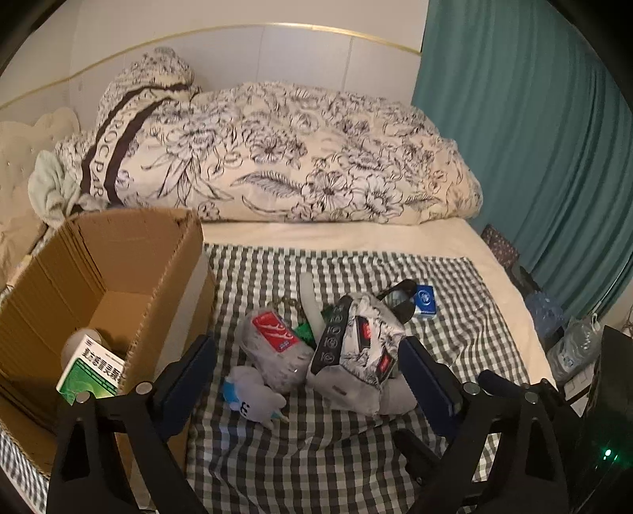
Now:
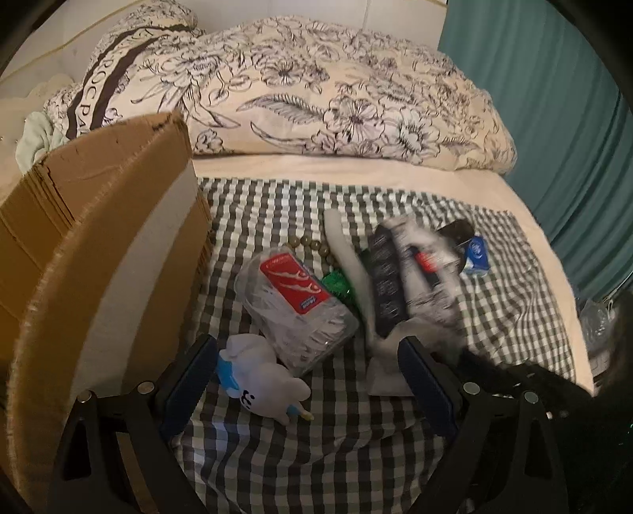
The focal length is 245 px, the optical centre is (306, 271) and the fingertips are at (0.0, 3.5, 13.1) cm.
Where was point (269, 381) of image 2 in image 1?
[259, 395]
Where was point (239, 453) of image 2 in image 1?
[238, 448]
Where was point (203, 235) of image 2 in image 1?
[212, 297]
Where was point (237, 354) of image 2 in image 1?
[238, 378]
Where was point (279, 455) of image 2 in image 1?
[266, 448]
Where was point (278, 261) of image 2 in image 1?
[264, 318]
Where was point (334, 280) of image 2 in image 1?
[305, 329]
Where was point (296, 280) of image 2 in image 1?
[276, 330]
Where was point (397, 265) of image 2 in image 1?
[344, 328]
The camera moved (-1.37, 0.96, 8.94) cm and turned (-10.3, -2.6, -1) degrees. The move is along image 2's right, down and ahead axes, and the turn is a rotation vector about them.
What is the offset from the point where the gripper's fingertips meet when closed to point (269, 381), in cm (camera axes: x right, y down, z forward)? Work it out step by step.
Same point in image 1: (259, 395)
Lens distortion: too large to triangulate
Estimated depth ≈ 14.6 cm
Right of the camera ≈ -2.4 cm
Down from the camera ≈ 7.1 cm
Offset = (right, down, depth) - fingertips = (-2.4, 7.1, 14.6) - (0.0, 3.5, 13.1) = (-2.4, 3.6, 1.5) cm
Between the fingers? no
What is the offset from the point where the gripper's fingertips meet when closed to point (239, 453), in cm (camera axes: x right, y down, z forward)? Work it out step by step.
Same point in image 1: (238, 448)
Lens distortion: too large to triangulate
Estimated depth ≈ 13.6 cm
Right of the camera ≈ -4.9 cm
Down from the camera ≈ 13.2 cm
Offset = (right, down, depth) - fingertips = (-4.9, 13.2, 13.6) - (0.0, 3.5, 13.1) = (-4.9, 9.7, 0.5) cm
Between the fingers? no
